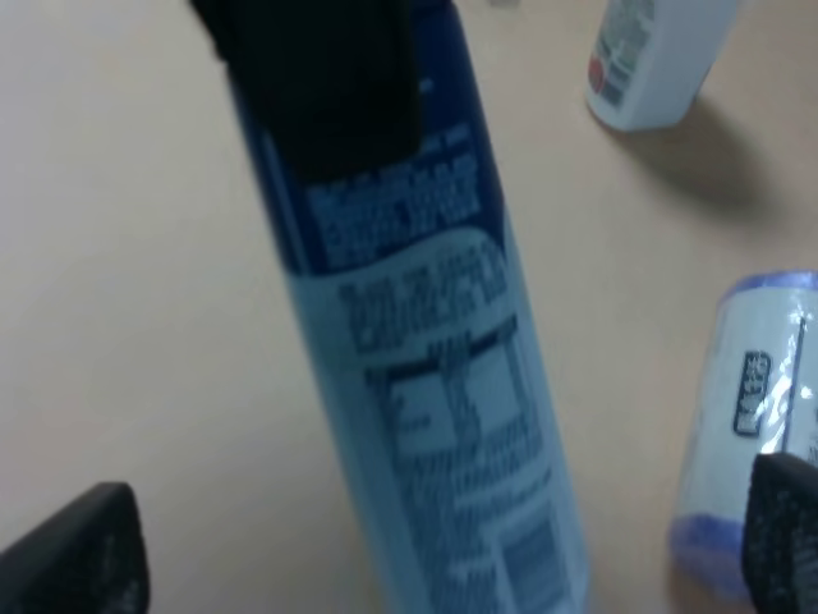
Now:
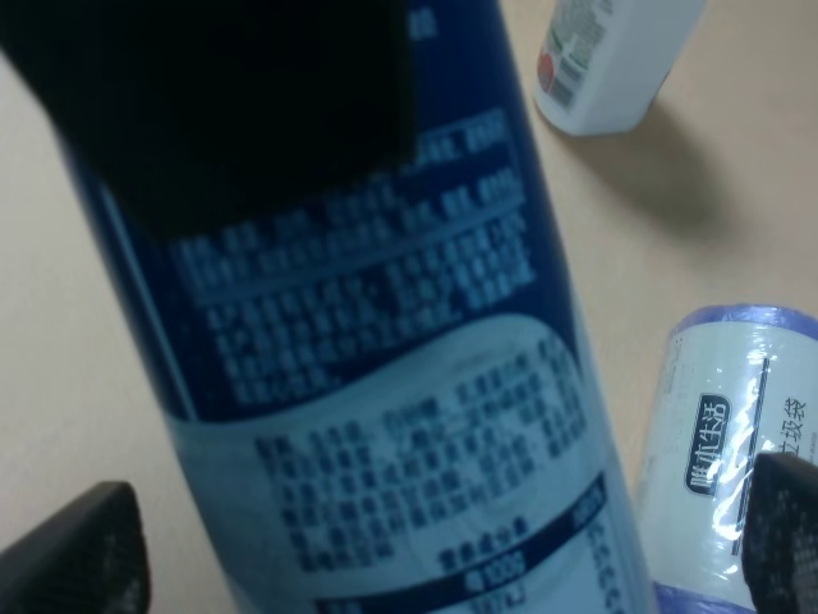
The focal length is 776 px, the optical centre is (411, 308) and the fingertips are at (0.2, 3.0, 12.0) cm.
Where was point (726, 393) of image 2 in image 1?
[768, 349]
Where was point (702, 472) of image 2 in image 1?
[747, 418]
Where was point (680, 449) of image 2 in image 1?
[727, 401]
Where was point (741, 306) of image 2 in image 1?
[780, 273]
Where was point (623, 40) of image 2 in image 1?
[665, 43]
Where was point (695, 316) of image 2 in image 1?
[738, 285]
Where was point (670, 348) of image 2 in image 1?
[718, 316]
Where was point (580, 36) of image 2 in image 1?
[627, 41]
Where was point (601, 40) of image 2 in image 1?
[645, 44]
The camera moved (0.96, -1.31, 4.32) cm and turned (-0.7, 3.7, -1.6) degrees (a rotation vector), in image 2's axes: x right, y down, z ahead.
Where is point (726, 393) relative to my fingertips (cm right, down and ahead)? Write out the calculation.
Match in image 1: (768, 349)
Lens distortion: small
Without the rotation = (768, 349) rotated by (0.7, -3.7, 1.6) degrees = (708, 348)
Parallax in y = 348 - 393 = -45 px
Pixels from centre = 348 - 308 = 40 px
Depth = (focal length * move down - pixels from centre * move ahead) / parallax = (776 * (-1.31) - 40 * 4.32) / (-45) = (-1016.56 - 172.8) / (-45) = -1189.36 / (-45) = 26.4 cm
Right of the camera = (x - centre x) * depth / focal length = (726 - 411) * 26.4 / 776 = 10.7 cm
Down from the camera = (y - centre y) * depth / focal length = (393 - 308) * 26.4 / 776 = 2.9 cm
From the fingertips = (right, down, depth) - fingertips = (10.7, 2.9, 26.4) - (0.2, 3.0, 12.0) = (10.5, -0.1, 14.4) cm
Between the fingers? no
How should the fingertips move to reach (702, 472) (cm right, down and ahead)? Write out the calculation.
Match in image 1: (747, 418)
Lens distortion: small
Without the rotation = (747, 418) rotated by (0.7, -3.7, 1.6) degrees = (686, 414)
Parallax in y = 414 - 472 = -58 px
Pixels from centre = 414 - 308 = 106 px
Depth = (focal length * move down - pixels from centre * move ahead) / parallax = (776 * (-1.31) - 106 * 4.32) / (-58) = (-1016.56 - 457.92) / (-58) = -1474.48 / (-58) = 25.4 cm
Right of the camera ≈ 9.4 cm
Down from the camera ≈ 5.3 cm
From the fingertips = (right, down, depth) - fingertips = (9.4, 5.3, 25.4) - (0.2, 3.0, 12.0) = (9.2, 2.3, 13.4) cm
Between the fingers? no
